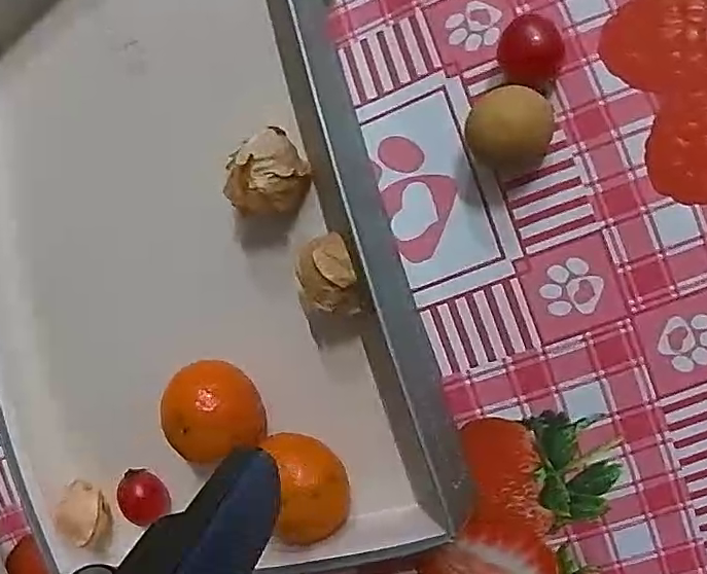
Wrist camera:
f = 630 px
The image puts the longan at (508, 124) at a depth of 17.7 centimeters.
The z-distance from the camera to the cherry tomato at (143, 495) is 25.0 centimeters.
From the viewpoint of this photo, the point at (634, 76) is 17.9 centimeters away.
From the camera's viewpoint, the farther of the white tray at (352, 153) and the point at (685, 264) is the white tray at (352, 153).
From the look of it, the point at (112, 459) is 27.8 centimeters from the camera.
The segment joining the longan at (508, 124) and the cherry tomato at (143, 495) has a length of 20.4 centimeters.
